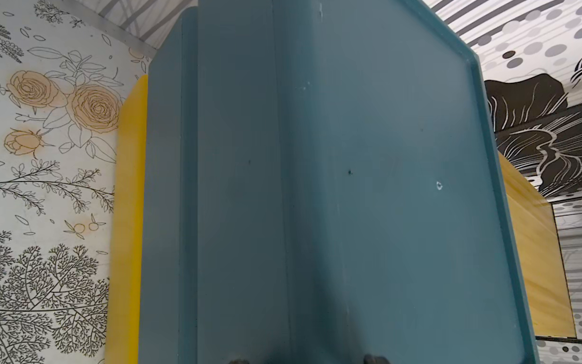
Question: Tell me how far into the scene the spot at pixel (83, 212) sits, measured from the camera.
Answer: 24.9 cm

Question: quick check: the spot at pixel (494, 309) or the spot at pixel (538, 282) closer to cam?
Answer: the spot at pixel (494, 309)

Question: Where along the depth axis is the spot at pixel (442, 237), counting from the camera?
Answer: 15.7 cm

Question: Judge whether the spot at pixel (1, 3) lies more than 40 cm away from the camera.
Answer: no

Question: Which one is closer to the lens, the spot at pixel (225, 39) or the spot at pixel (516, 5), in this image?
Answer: the spot at pixel (225, 39)

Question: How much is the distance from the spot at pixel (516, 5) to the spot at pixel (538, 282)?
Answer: 32.6 cm

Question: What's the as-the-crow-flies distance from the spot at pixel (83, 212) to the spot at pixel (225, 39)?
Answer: 18.7 cm

